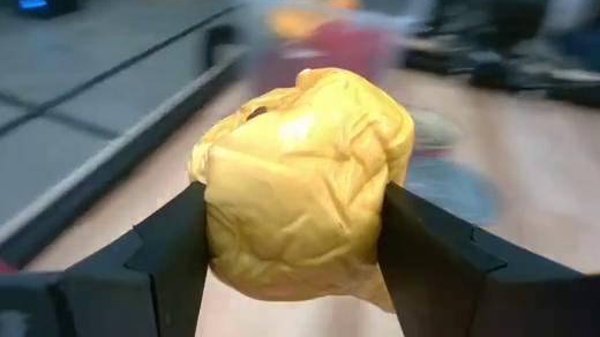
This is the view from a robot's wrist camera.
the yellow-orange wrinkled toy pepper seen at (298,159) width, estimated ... 5.4 centimeters
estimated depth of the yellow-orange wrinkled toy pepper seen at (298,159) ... 8.7 centimeters
